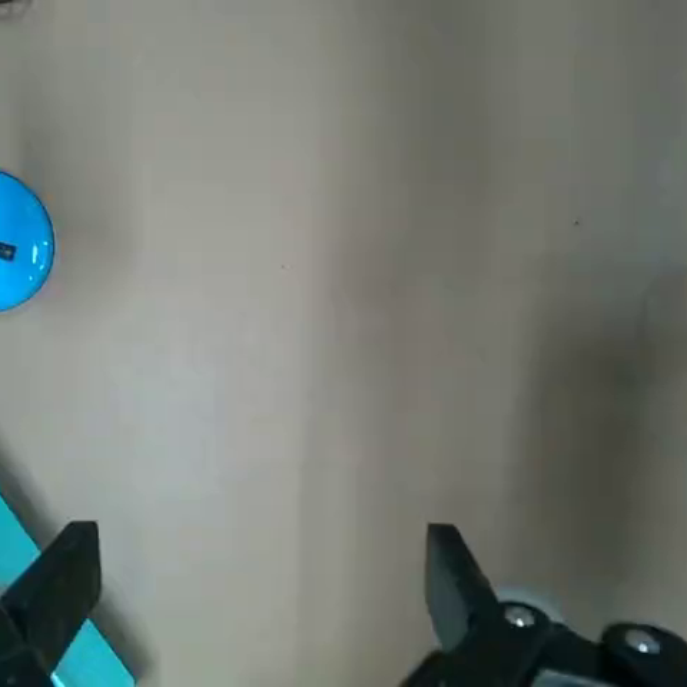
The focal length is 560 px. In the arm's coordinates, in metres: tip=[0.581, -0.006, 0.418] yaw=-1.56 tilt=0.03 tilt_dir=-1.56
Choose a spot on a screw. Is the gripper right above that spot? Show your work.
Screw: at (639, 637)
Spot straight below the gripper: (281, 348)
Gap right in the picture ≈ 0.062 m
Gap up in the picture ≈ 0.012 m (measured parallel to the ground, though from here the point appears below the landing spot)
Picture right, in the arm's axes = (cos(yaw), sin(yaw)) = (cos(-1.56), sin(-1.56)) = (0.011, -1.000)
Picture up, in the arm's axes = (-sin(yaw), cos(yaw)) = (1.000, 0.011)
Move = gap right × picture right + gap up × picture up = 0.062 × (0.011, -1.000) + 0.012 × (1.000, 0.011) = (0.013, -0.062) m
New position = tip + move = (0.581, -0.006) + (0.013, -0.062) = (0.594, -0.068) m
Distance to move = √(0.013² + (-0.062)²) = 0.063 m
Lined up (within 0.02 m)? 0.063 ≥ 0.02, so no
